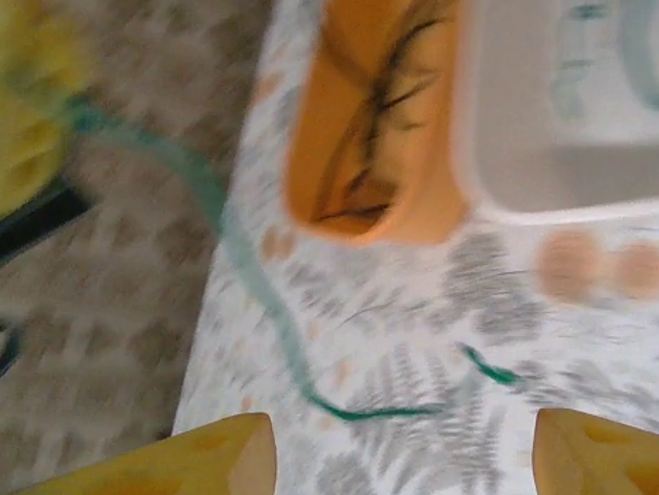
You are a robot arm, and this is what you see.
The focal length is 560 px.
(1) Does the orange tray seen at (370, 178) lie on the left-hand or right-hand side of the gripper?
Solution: left
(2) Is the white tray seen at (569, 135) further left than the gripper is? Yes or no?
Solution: no
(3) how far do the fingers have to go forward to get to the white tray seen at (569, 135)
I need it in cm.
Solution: 23.0
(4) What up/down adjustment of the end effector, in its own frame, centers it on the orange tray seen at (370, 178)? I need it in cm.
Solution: 8.2 down
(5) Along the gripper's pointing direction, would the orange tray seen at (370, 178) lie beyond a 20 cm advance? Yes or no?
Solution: yes
